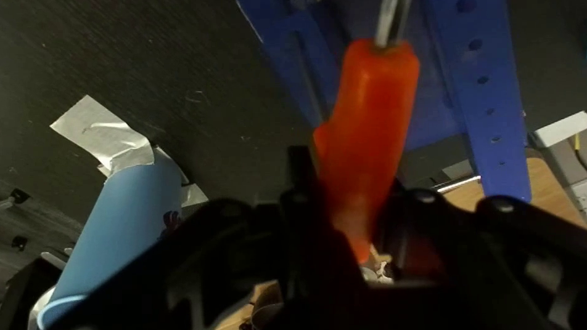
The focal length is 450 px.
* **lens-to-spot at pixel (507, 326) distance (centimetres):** 7.5
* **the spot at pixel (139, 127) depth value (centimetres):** 33.3
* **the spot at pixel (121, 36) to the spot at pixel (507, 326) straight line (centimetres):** 26.9
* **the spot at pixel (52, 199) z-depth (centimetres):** 39.2
